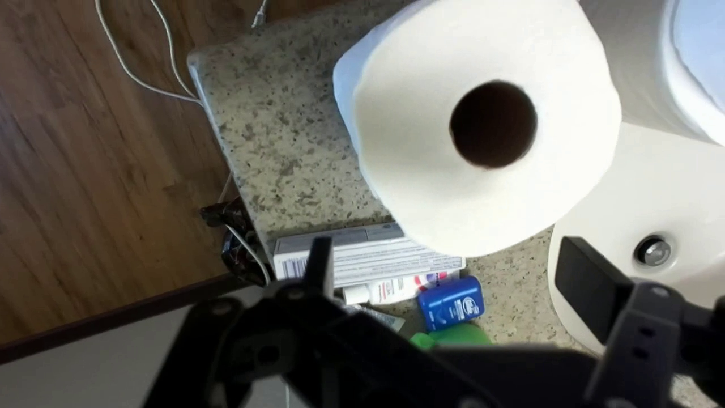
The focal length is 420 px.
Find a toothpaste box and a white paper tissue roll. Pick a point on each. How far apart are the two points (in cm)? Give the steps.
Toothpaste box: at (376, 255), depth ≈ 31.4 cm
White paper tissue roll: at (477, 92), depth ≈ 20.5 cm
Difference in the image plane ≈ 10.5 cm
Depth difference = 31.4 − 20.5 = 10.9 cm
Straight-line distance = √(difference in the image plane² + depth difference²) = √(10.5² + 10.9²) = 15.1 cm
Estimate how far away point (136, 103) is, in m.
1.12
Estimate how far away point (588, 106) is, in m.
0.20
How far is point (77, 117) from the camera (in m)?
1.12
